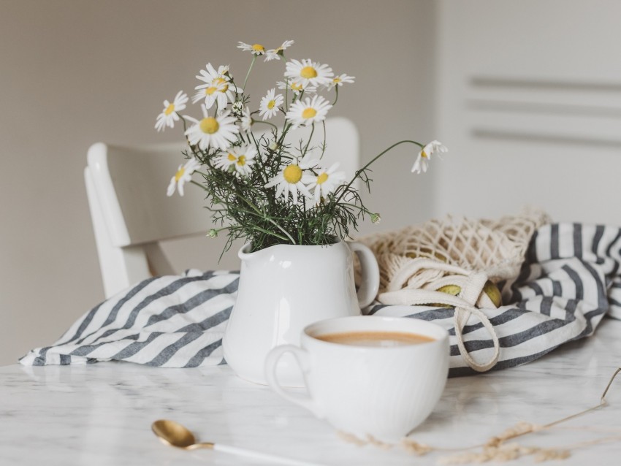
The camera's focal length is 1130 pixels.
For my lab report, what is the width of the daisy bouquet?
0.189 meters

For my lab report, what is the width of the white ceramic cup?
0.087 meters

Let me know the length of the white ceramic pitcher.
0.146 meters

From this vantage point, how far off is the white mesh net bag?
1.068 meters

From the image, estimate how long the white ceramic cup really is.
0.128 meters

distance camera the chair backrest
1.299 meters

what is distance of the white ceramic pitcher to the camera
0.921 meters

